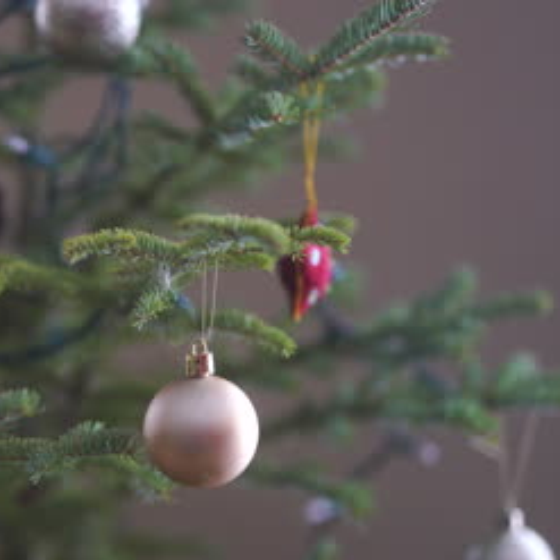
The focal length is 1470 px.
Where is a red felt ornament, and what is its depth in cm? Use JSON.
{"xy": [314, 255], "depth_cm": 60.9}
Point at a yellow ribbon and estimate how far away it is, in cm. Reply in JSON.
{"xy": [311, 143], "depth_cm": 62.2}
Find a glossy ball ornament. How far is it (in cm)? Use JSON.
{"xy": [200, 427], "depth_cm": 52.9}
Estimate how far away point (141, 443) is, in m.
0.544
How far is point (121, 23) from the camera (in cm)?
62.9
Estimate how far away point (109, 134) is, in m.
0.770
